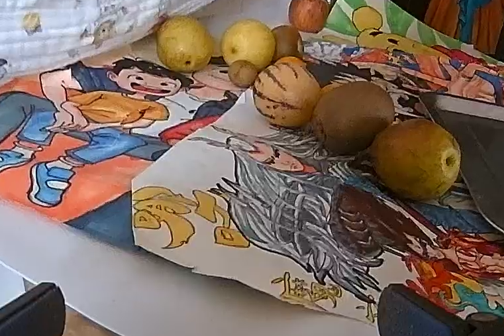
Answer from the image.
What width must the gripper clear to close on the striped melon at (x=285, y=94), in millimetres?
50 millimetres.
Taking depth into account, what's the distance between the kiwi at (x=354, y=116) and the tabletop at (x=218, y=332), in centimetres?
20.2 centimetres.
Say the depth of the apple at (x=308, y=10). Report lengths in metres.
0.721 metres.
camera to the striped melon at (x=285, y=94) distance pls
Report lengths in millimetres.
360 millimetres.
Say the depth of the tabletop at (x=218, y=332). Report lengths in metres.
0.187 metres.
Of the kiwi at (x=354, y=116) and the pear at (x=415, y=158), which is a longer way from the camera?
The kiwi.
